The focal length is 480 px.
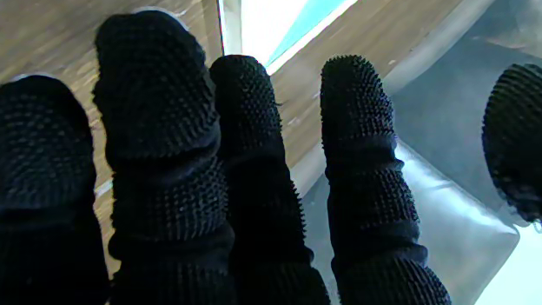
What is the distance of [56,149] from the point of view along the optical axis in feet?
0.225

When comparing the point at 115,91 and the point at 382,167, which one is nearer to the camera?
the point at 115,91

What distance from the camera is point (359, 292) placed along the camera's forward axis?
0.107 metres

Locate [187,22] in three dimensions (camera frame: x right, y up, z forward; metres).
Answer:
(-0.027, 0.043, 0.151)

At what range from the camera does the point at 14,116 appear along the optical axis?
0.216ft

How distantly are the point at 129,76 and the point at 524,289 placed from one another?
0.524m

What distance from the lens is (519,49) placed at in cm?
62.0

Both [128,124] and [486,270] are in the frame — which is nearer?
[128,124]

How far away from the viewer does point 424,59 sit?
0.578m

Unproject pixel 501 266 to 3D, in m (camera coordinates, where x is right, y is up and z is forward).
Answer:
(0.228, -0.111, 0.495)

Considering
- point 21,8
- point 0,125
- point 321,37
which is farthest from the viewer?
point 321,37

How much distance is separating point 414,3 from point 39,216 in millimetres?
386

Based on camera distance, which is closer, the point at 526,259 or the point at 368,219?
the point at 368,219

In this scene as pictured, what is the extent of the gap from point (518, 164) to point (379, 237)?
0.043 meters

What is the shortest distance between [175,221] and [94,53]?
7.4 cm

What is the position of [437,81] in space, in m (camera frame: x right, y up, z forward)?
(0.199, 0.087, 0.573)

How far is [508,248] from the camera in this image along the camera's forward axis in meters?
0.502

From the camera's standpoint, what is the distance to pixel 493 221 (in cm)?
50.4

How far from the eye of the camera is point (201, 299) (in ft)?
0.246

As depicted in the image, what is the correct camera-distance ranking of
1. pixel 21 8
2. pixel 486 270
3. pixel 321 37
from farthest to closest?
pixel 486 270, pixel 321 37, pixel 21 8

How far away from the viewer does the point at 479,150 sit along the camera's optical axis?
0.534 m

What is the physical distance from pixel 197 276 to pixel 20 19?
6.9cm

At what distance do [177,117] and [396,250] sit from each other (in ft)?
0.215
